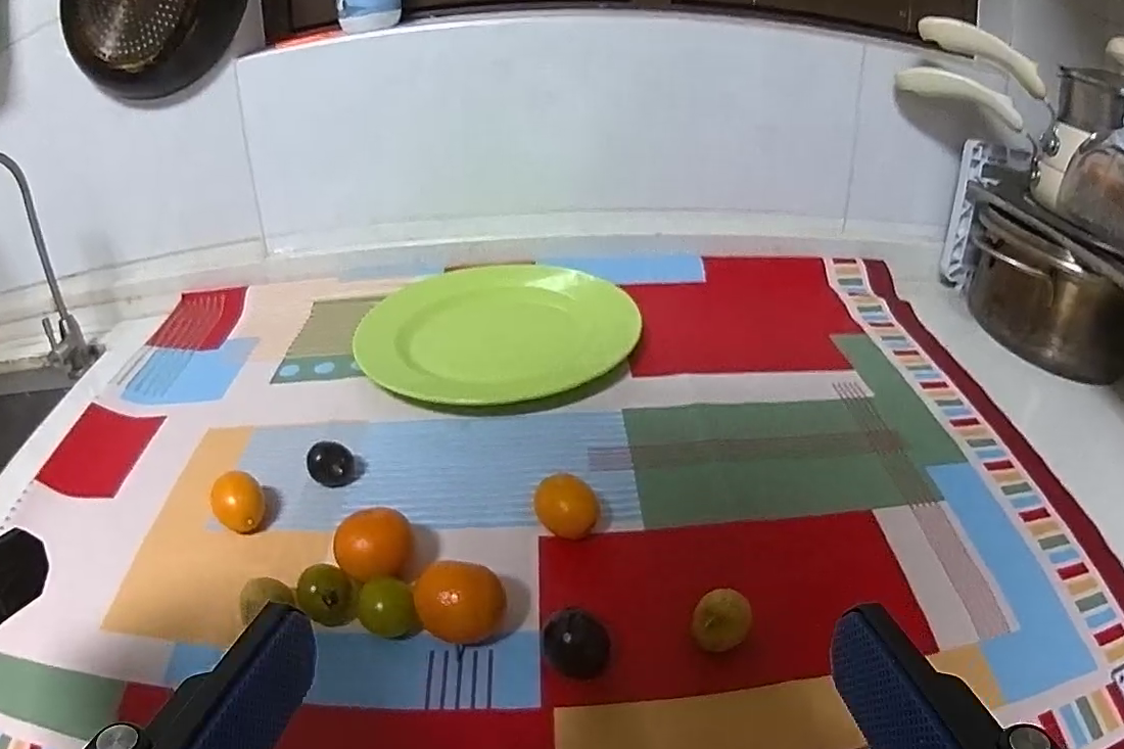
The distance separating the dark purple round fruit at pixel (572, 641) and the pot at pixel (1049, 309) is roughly 48.8 cm.
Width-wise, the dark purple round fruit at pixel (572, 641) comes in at 2.8 cm.
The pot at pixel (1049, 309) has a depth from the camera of 42.6 cm.
